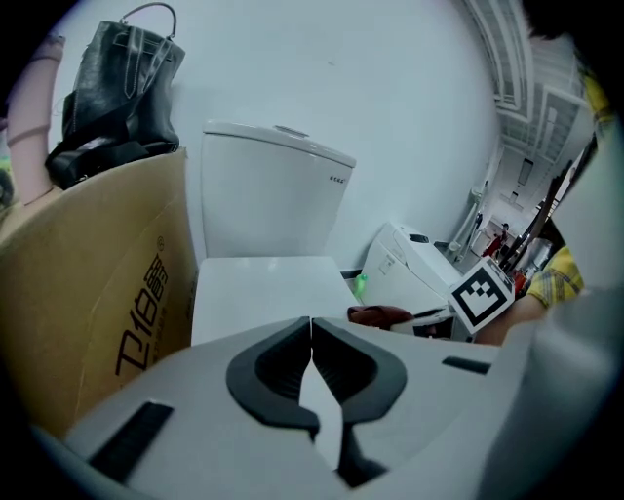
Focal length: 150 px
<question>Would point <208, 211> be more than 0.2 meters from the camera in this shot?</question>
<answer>yes</answer>
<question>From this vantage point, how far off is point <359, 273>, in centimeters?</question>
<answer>107.4 centimeters</answer>
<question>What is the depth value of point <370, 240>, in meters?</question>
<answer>0.901 meters</answer>
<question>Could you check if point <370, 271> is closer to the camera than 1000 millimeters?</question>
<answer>yes</answer>
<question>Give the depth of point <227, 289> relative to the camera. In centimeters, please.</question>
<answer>26.5 centimeters</answer>
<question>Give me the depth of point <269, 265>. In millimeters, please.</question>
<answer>345 millimeters</answer>
